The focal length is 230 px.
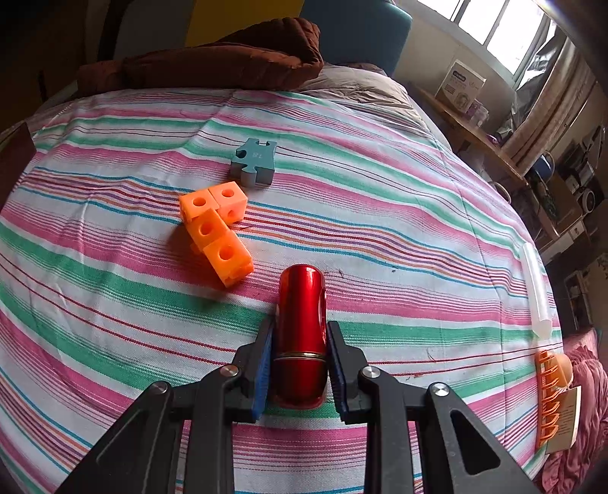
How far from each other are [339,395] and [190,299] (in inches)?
3.55

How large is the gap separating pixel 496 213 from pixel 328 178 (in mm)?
326

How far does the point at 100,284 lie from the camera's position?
103 millimetres

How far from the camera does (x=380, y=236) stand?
0.177 m

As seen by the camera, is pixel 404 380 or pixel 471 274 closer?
pixel 404 380

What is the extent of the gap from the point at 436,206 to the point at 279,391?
0.246 m

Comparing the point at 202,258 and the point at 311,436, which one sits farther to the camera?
the point at 202,258

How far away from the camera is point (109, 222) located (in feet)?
0.406

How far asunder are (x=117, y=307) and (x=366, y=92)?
1.746ft

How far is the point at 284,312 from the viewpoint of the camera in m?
0.111

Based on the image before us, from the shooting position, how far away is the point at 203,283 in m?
0.124

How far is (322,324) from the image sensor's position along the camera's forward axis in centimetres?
10.9

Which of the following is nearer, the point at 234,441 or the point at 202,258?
the point at 234,441

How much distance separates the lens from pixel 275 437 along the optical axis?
9.2cm

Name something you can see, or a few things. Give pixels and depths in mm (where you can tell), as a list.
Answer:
- clear tube [536,289]
- orange hair clip [551,399]
- red metal cylinder [302,327]: 104 mm
- brown blanket [213,57]

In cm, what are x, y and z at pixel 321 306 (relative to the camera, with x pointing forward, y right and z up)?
(11.4, 1.1, -2.0)

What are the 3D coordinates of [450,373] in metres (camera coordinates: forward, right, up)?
(0.131, 0.111, -0.079)

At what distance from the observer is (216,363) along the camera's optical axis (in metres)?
0.105
